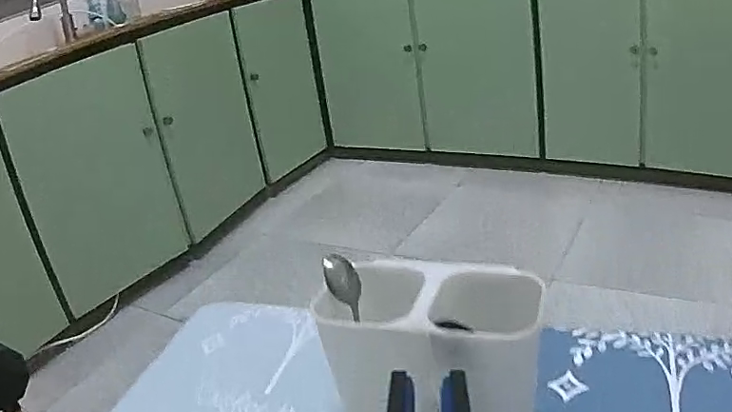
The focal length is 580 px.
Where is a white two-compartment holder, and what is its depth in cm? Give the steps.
Pixel: (448, 292)
Opposite edges: (322, 345), (536, 354)
Apparent span = √((536 - 322)² + (354 - 345)²) = 214 px
Real span ≈ 14.1 cm
Distance from the camera = focal length · real span / apparent span = 580 · 14.1 / 214 = 38.2 cm
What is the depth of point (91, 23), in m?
1.822
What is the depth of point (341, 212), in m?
2.027
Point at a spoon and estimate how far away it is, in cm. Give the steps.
Pixel: (341, 280)
Opposite edges: (327, 256), (359, 307)
Apparent span = √((359 - 327)² + (307 - 256)²) = 60 px
Real span ≈ 4.4 cm
Distance from the camera = focal length · real span / apparent span = 580 · 4.4 / 60 = 42.5 cm
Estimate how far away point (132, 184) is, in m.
1.568
